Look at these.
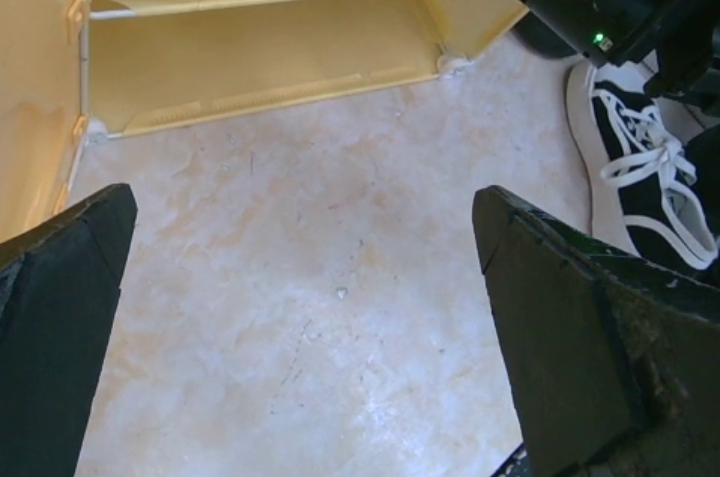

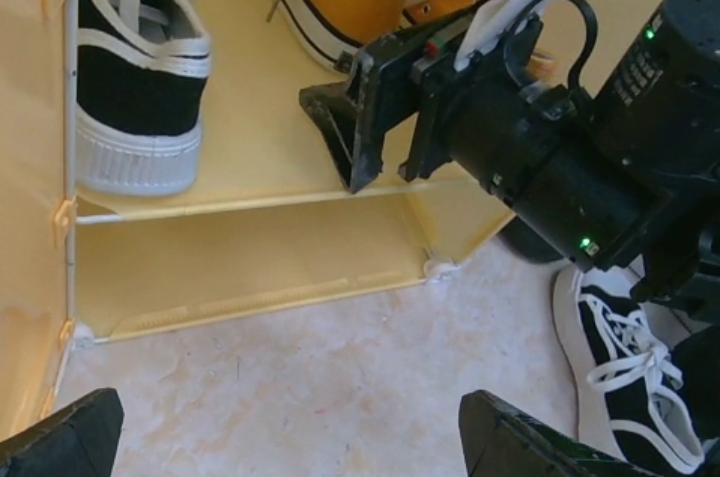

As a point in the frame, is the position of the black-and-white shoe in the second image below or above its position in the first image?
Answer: below
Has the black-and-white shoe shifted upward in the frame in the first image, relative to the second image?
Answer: yes
